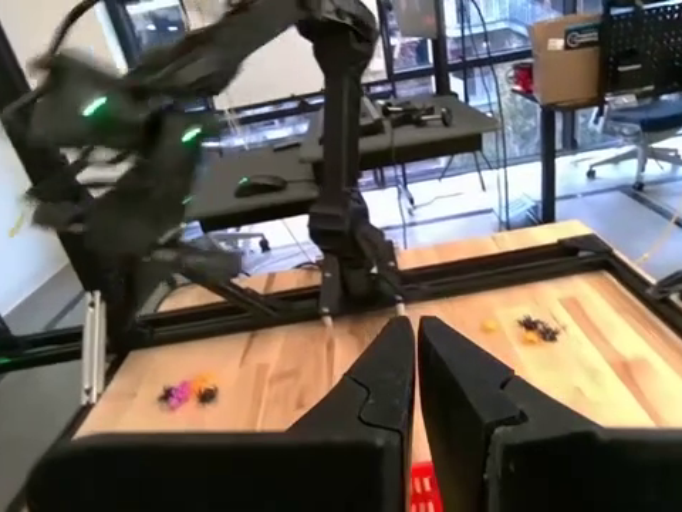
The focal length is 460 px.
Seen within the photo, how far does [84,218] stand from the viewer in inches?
17.23

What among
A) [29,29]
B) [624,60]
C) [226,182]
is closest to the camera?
[226,182]

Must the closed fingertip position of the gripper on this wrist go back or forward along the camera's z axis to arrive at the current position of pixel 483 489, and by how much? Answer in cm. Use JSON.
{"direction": "back", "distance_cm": 4.8}

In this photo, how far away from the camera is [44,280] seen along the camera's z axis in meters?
3.33

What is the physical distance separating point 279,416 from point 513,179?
320.9 cm

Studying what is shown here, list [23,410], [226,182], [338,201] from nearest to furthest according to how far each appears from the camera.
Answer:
[338,201], [226,182], [23,410]

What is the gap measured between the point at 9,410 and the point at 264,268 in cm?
139.5

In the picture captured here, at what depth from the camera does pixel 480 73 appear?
130.27 inches

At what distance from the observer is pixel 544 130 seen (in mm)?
2368

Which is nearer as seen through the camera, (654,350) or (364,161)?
(654,350)

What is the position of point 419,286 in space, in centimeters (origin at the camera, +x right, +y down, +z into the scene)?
(12.1, 4.7, 69.7)

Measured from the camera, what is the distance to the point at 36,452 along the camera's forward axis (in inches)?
73.03

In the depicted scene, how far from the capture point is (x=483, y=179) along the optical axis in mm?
3393

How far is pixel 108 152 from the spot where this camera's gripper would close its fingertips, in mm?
383

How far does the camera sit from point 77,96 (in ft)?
1.23

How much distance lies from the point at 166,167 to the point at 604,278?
58.8 cm

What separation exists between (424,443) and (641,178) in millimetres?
3229

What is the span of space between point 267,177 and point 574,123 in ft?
9.62

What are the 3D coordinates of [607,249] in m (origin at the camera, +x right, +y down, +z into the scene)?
(0.402, -0.010, 0.664)

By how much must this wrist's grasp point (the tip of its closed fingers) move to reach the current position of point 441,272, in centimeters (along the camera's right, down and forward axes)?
(14.0, 0.7, 61.0)

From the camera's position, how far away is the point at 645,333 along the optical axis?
1.702ft

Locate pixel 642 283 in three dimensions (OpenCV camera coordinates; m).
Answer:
(0.401, 0.037, 0.580)

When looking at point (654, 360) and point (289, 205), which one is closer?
point (654, 360)

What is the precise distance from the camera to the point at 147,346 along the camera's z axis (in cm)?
71.8

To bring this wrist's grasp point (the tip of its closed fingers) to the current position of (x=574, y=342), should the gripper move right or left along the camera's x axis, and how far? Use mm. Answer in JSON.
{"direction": "right", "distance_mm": 263}

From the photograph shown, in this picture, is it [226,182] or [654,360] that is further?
[226,182]

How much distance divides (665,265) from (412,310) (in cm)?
204.2
